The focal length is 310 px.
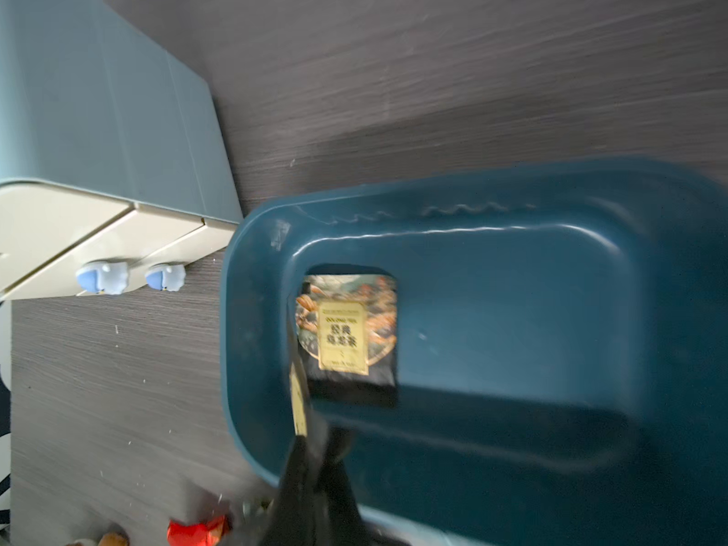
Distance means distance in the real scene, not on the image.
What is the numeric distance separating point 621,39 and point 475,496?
0.246 meters

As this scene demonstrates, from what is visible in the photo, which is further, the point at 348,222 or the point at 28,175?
the point at 348,222

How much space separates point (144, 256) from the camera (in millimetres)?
214

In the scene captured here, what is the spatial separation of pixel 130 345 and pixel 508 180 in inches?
14.92

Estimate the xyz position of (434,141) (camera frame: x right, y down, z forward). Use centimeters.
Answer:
(4.6, -8.3, 21.5)

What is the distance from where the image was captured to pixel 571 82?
195 mm

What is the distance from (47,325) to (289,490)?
0.501 metres

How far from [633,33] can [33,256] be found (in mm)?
359

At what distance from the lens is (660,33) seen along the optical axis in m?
0.184

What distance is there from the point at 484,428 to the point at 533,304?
78mm

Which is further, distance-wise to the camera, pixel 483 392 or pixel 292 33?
pixel 292 33

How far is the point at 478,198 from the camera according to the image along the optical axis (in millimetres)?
166

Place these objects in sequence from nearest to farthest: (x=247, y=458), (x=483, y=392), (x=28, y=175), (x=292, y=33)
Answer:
1. (x=28, y=175)
2. (x=247, y=458)
3. (x=483, y=392)
4. (x=292, y=33)

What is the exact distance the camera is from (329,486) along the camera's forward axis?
73 mm

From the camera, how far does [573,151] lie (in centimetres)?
19.4

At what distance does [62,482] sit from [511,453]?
529 mm

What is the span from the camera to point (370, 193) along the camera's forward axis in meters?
0.162

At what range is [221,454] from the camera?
0.272 m

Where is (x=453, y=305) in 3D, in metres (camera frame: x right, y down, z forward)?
(0.057, 0.020, 0.210)

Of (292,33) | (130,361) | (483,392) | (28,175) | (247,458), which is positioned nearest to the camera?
(28,175)

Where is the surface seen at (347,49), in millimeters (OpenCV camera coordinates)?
(-14, -158, 233)

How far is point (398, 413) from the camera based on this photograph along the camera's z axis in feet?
0.726

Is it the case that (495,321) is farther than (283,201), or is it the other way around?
(495,321)
